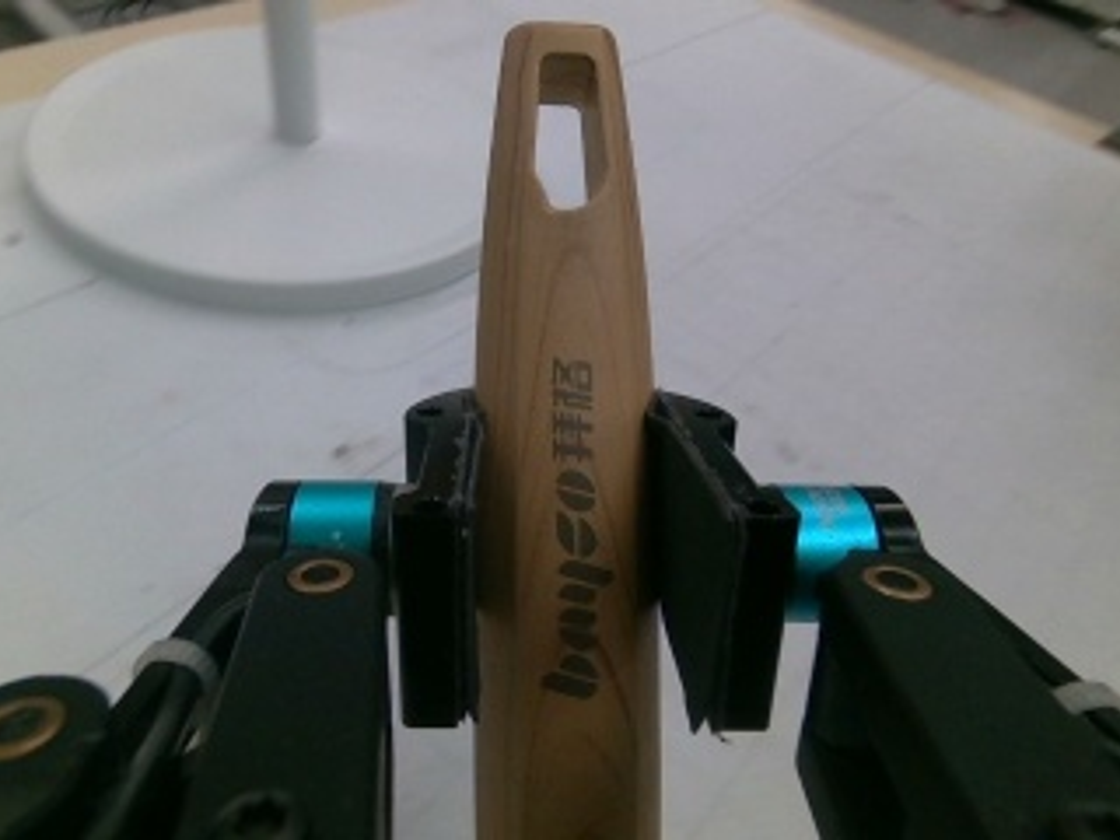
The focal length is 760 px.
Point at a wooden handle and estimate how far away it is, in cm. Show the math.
Location: (565, 379)
Opposite edges: (488, 432), (638, 432)
Span in the image = 638 − 488 = 150 px
Actual span ≈ 1.8 cm
Depth = focal length × actual span / span in the image = 760 × 1.8 / 150 = 9.1 cm
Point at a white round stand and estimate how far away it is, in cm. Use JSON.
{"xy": [225, 215], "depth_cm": 28.5}
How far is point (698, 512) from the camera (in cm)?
8.1
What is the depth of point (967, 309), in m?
0.33
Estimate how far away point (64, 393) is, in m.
0.23
